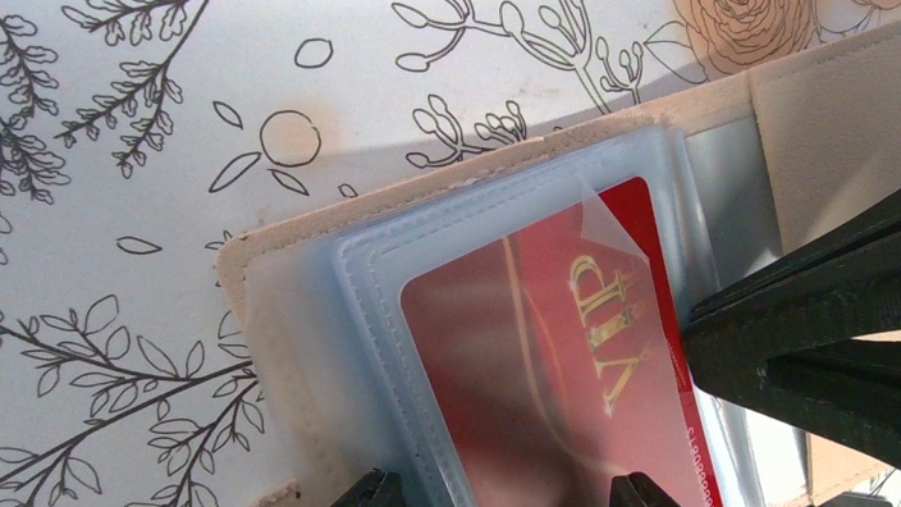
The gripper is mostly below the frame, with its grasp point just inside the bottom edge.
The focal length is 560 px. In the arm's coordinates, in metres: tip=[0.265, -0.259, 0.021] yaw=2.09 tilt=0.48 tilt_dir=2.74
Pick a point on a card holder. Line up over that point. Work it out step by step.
Card holder: at (850, 112)
Where the gripper would land: (504, 495)
Gap right in the image ≈ 0.079 m
Gap up in the image ≈ 0.069 m
Image right, in the arm's axes = (cos(yaw), sin(yaw)) = (cos(2.09), sin(2.09)) = (-0.496, 0.868)
Image up, in the arm's axes = (-sin(yaw), cos(yaw)) = (-0.868, -0.496)
Move = gap right * image right + gap up * image up = 0.079 * (-0.496, 0.868) + 0.069 * (-0.868, -0.496) = (-0.099, 0.034) m
New position = tip + move = (0.265, -0.259) + (-0.099, 0.034) = (0.166, -0.225) m
Distance to move = sqrt((-0.099)^2 + 0.034^2) = 0.105 m
Lined up before the move (within 0.02 m)? 0.105 >= 0.02, so no
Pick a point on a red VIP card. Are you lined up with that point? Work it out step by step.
Red VIP card: at (530, 342)
Where the gripper would land: (504, 495)
Gap right in the image ≈ 0.005 m
Gap up in the image ≈ 0.027 m
Image right, in the arm's axes = (cos(yaw), sin(yaw)) = (cos(2.09), sin(2.09)) = (-0.496, 0.868)
Image up, in the arm's axes = (-sin(yaw), cos(yaw)) = (-0.868, -0.496)
Move = gap right * image right + gap up * image up = 0.005 * (-0.496, 0.868) + 0.027 * (-0.868, -0.496) = (-0.026, -0.009) m
New position = tip + move = (0.265, -0.259) + (-0.026, -0.009) = (0.239, -0.268) m
Distance to move = sqrt((-0.026)^2 + (-0.009)^2) = 0.028 m
Lined up (within 0.02 m)? 0.028 >= 0.02, so no
